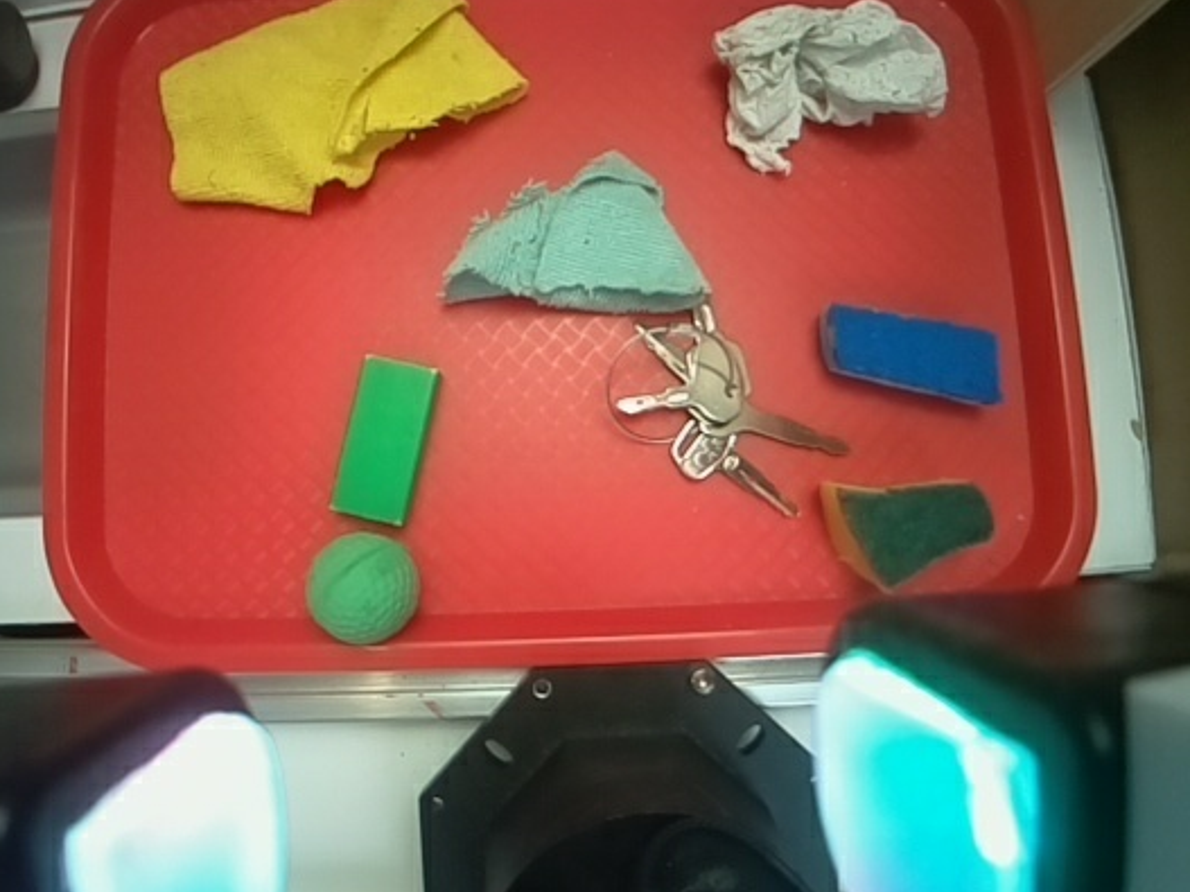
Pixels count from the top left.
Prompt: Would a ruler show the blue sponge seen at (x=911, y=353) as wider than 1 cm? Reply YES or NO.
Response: YES

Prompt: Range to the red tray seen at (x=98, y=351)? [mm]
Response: 293 mm

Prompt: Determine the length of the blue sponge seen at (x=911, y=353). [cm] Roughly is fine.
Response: 7 cm

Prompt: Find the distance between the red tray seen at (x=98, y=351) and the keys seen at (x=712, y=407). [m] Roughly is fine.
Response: 0.25 m

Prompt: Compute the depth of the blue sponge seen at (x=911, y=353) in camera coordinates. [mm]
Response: 279 mm

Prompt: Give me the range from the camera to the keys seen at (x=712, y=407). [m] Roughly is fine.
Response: 0.29 m

